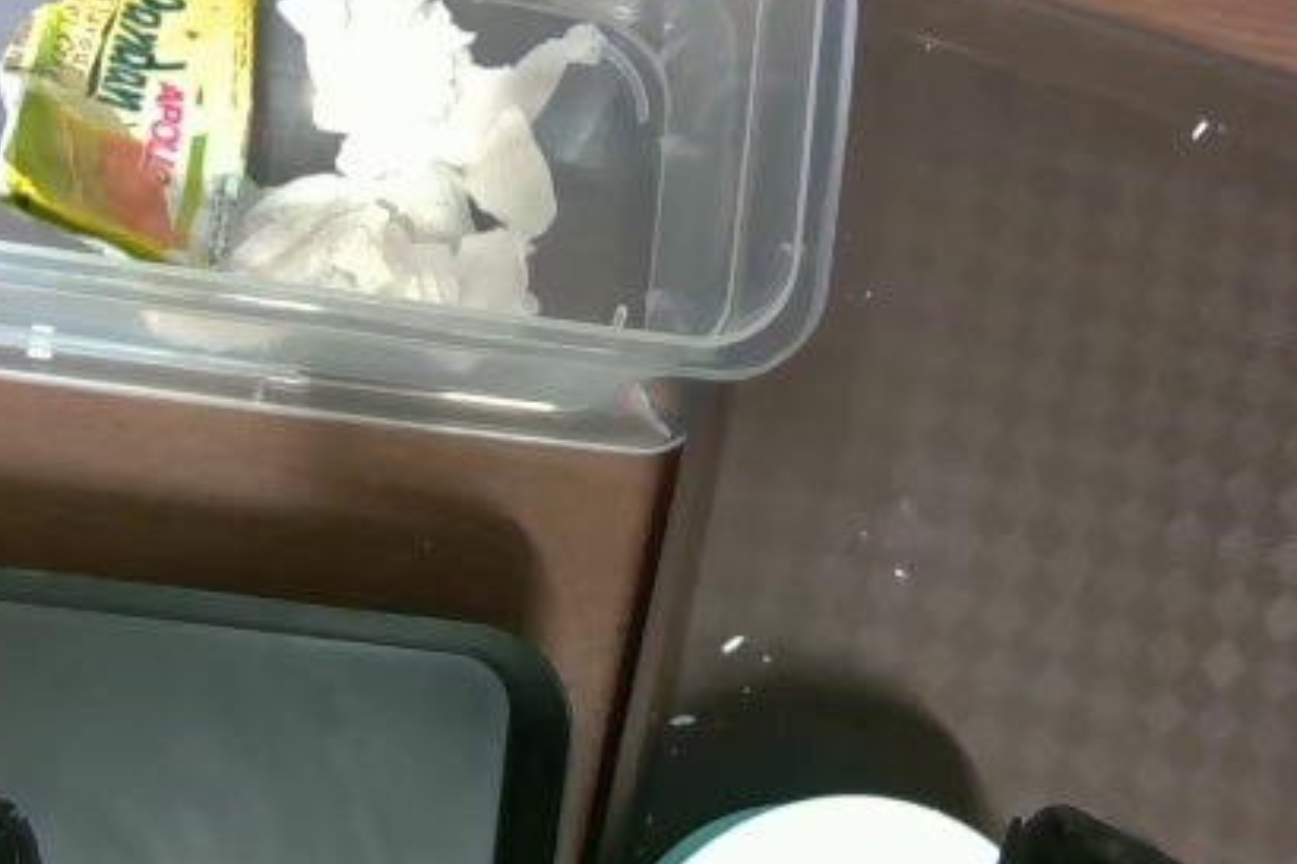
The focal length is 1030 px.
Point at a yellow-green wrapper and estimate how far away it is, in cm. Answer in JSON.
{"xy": [128, 55], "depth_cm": 25.8}
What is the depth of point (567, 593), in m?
0.28
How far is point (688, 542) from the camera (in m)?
0.29
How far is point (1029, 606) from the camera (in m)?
0.30
